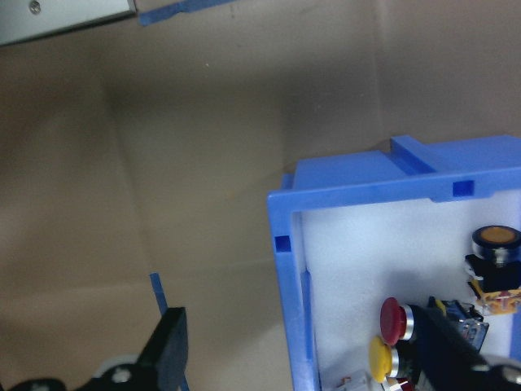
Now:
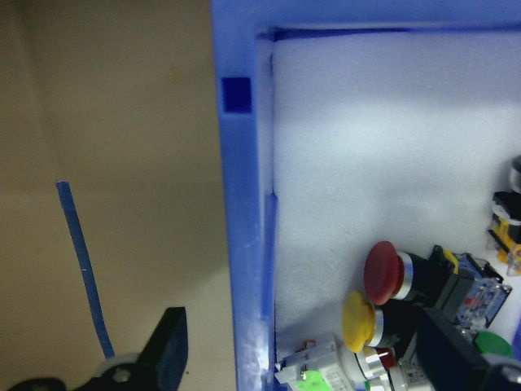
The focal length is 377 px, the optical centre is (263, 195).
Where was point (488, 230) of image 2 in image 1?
[468, 282]
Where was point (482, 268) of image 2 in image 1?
[468, 310]
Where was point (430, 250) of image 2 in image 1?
[427, 300]
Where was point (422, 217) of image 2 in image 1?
[417, 277]
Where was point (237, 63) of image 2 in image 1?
[282, 230]
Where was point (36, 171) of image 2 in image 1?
[136, 267]
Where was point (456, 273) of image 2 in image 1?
[444, 318]
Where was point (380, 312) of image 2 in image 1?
[395, 350]
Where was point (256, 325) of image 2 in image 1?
[304, 365]
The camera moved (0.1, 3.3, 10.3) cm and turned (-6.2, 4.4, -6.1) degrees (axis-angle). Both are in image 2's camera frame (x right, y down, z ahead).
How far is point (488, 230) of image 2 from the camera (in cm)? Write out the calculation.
Same point in image 1: (468, 282)
Lens distortion: small
With the camera's turn undone = (468, 282) rotated by (6.2, -4.4, 6.1) degrees = (421, 256)
Parallax in x = 421 - 488 = -67 px
Pixels from centre = 421 - 263 = 158 px
Depth = (focal length * move right - pixels from centre * move ahead) / parallax = (377 * 0.1 - 158 * 10.3) / (-67) = (37.7 - 1627.4) / (-67) = -1589.7 / (-67) = 23.7 cm
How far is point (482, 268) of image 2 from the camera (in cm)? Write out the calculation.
Same point in image 1: (468, 310)
Lens distortion: small
With the camera's turn undone = (468, 310) rotated by (6.2, -4.4, 6.1) degrees = (417, 282)
Parallax in x = 417 - 482 = -65 px
Pixels from centre = 417 - 263 = 154 px
Depth = (focal length * move right - pixels from centre * move ahead) / parallax = (377 * 0.1 - 154 * 10.3) / (-65) = (37.7 - 1586.2) / (-65) = -1548.5 / (-65) = 23.8 cm
